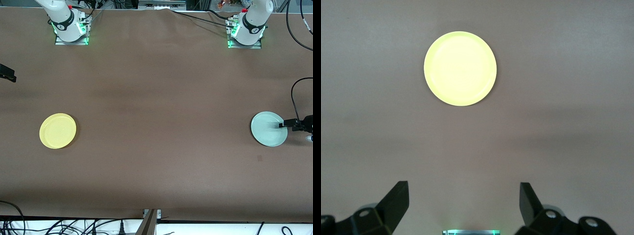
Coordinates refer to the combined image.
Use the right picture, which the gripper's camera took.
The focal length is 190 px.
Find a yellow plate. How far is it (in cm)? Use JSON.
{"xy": [460, 68], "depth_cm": 49.5}
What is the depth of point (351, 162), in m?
0.562
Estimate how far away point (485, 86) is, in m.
0.502
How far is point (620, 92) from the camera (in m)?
0.506
